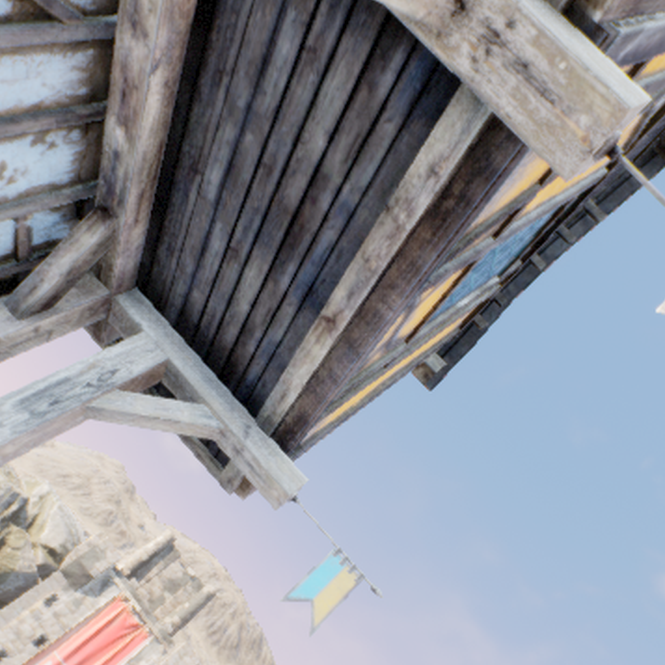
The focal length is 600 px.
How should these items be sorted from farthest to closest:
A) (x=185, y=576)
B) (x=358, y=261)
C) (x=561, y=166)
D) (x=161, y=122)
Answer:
(x=185, y=576), (x=161, y=122), (x=358, y=261), (x=561, y=166)

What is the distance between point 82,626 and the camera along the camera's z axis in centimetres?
2952

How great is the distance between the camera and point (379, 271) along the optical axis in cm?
281

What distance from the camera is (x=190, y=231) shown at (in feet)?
12.0

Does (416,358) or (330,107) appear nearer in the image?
(330,107)

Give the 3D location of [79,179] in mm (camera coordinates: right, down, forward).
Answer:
(-1501, -863, 3734)

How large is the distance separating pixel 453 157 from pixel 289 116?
861mm

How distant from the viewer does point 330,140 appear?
2.78 meters

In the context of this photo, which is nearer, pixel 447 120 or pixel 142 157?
pixel 447 120

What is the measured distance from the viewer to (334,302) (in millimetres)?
3062

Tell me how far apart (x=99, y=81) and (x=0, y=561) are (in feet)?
117

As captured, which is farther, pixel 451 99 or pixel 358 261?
pixel 358 261

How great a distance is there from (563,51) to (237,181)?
1.79m

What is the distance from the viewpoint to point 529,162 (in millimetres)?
2827

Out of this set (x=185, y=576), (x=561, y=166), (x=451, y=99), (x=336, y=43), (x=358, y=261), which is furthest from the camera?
(x=185, y=576)

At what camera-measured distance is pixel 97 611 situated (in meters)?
30.3

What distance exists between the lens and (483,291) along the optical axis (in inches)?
199

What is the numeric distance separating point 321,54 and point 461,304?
8.33ft

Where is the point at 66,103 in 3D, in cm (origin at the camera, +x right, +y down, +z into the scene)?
(-136, -113, 330)

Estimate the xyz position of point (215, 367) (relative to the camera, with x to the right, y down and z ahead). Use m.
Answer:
(-0.80, 0.27, 4.05)

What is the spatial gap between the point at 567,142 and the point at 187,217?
228cm

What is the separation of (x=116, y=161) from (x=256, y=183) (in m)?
0.87

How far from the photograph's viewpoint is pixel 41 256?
389 cm
